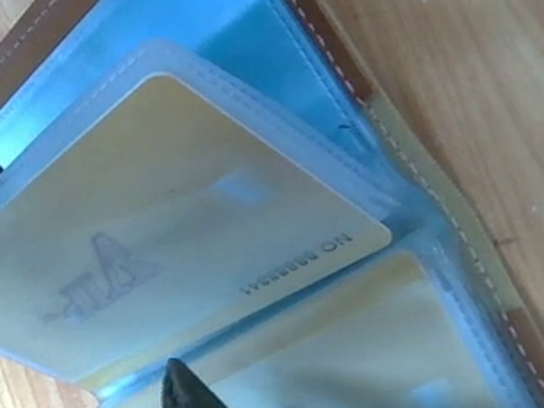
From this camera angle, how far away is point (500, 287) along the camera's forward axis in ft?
0.464

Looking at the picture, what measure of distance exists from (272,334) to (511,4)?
0.068 meters

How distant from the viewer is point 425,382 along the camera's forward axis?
13.5cm

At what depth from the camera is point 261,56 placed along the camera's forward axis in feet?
0.457

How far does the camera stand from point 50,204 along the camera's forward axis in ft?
0.392

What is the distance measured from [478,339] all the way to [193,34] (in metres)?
0.072

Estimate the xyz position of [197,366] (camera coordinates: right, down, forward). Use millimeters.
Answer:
(-16, 34, 158)

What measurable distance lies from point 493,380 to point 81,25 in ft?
0.329

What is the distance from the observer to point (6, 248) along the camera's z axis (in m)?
0.127

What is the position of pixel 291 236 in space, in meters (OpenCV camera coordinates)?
(0.003, 0.006, 0.133)

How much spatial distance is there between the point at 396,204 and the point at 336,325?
0.079 ft

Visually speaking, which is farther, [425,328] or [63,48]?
[63,48]

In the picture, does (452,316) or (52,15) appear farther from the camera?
(52,15)

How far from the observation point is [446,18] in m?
0.141

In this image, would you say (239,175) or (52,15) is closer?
(239,175)

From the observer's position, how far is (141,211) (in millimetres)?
123

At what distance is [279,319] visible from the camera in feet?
0.485

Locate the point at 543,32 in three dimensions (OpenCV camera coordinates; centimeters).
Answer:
(4.0, -2.6, 13.5)

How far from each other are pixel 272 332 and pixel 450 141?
4.6cm

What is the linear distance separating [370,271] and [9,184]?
63 mm

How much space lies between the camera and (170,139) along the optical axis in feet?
0.364
